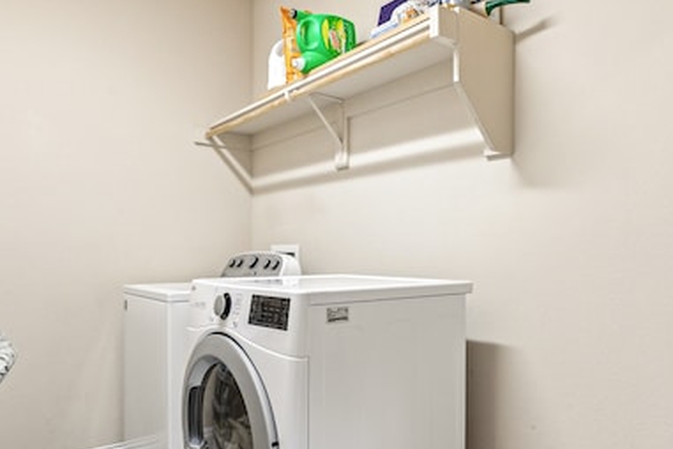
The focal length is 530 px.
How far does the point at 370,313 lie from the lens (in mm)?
1354

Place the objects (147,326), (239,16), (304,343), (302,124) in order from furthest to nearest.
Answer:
1. (239,16)
2. (302,124)
3. (147,326)
4. (304,343)

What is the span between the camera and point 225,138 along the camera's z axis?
2956 millimetres

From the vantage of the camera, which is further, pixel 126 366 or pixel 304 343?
pixel 126 366

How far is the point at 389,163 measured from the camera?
7.00ft

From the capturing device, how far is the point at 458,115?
73.4 inches

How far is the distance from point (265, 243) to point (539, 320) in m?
1.66

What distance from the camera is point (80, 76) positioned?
2582mm

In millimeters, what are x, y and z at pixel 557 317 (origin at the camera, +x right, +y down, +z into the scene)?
(656, 277, 1549)

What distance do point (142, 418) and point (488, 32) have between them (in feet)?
6.64

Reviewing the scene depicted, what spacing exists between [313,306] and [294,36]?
4.34ft

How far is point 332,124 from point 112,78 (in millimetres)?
1119

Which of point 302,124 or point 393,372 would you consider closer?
point 393,372

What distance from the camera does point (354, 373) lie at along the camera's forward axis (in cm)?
132

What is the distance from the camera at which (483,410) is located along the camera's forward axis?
173 cm

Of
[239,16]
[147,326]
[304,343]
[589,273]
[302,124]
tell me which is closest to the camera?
[304,343]

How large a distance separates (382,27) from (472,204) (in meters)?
0.69

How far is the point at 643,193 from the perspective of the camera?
4.52 feet

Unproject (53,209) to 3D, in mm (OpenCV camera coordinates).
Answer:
(-1272, -61, 2467)

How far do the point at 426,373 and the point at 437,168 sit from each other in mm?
780

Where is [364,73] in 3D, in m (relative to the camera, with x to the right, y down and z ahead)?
(0.10, -0.54, 1.96)

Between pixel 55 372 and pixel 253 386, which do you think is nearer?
pixel 253 386

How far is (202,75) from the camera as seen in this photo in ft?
9.67
